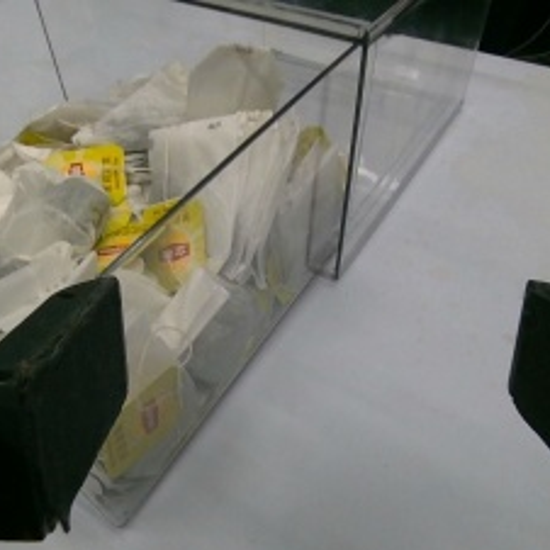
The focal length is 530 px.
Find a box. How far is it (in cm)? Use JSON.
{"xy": [322, 83], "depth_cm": 16.0}
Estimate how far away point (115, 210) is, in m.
0.20
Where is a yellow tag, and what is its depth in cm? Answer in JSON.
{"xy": [147, 419], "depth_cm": 15.5}
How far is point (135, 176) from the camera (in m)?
0.21
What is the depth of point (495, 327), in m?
0.23
